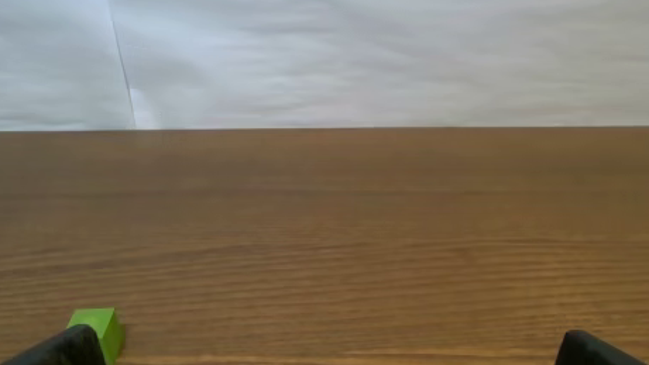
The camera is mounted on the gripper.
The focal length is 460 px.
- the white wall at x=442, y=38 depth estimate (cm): 58.2
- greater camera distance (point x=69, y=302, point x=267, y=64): point x=267, y=64
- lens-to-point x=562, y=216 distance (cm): 45.1
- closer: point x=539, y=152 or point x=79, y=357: point x=79, y=357
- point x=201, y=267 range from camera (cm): 38.3
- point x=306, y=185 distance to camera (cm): 50.2
